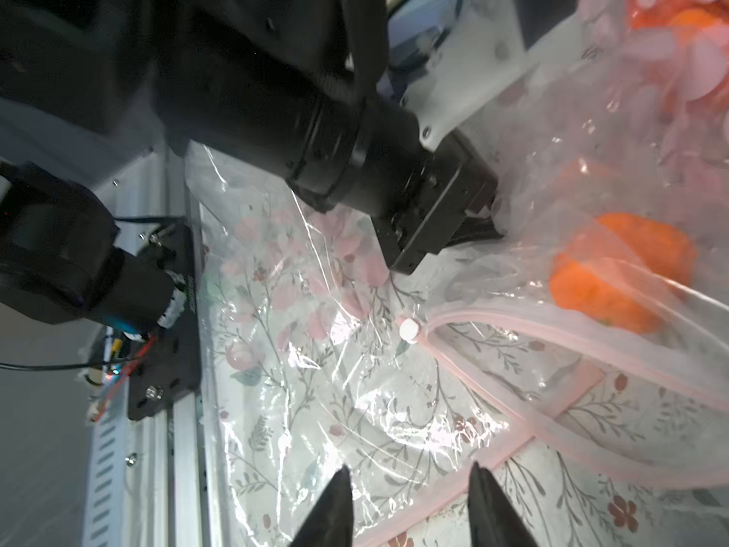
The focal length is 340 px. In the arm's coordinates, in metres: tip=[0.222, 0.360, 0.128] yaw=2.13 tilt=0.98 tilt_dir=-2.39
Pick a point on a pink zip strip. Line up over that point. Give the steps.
Pink zip strip: at (416, 514)
Going straight down, the gripper lands at: (474, 489)
Gap right in the image ≈ -0.036 m
Gap up in the image ≈ -0.013 m
Image right, in the arm's axes = (cos(yaw), sin(yaw)) = (cos(2.13), sin(2.13)) = (-0.531, 0.848)
Image up, in the arm's axes = (-sin(yaw), cos(yaw)) = (-0.848, -0.531)
Move = gap right · image right + gap up · image up = -0.036 · (-0.531, 0.848) + (-0.013) · (-0.848, -0.531) = (0.030, -0.024) m
Target = tip + move = (0.222, 0.360) + (0.030, -0.024) = (0.252, 0.336) m
Distance to move = √(0.030² + (-0.024)²) = 0.038 m
Already lined up (within 0.02 m)? 0.038 ≥ 0.02, so no
